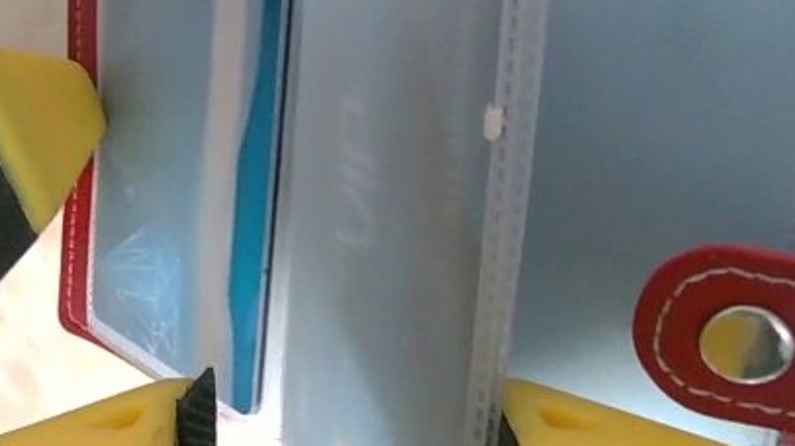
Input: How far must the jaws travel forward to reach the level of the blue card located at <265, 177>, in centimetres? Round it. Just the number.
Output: 5
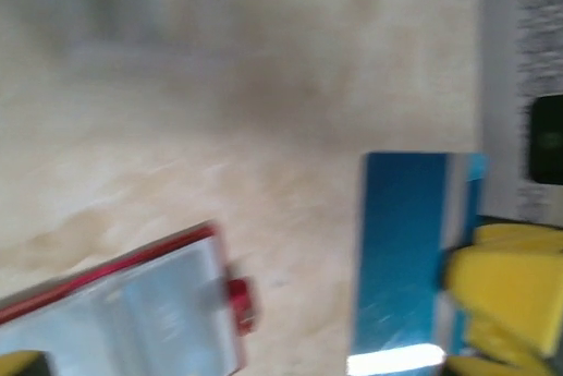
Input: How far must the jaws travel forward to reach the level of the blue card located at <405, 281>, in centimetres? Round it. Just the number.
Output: 5
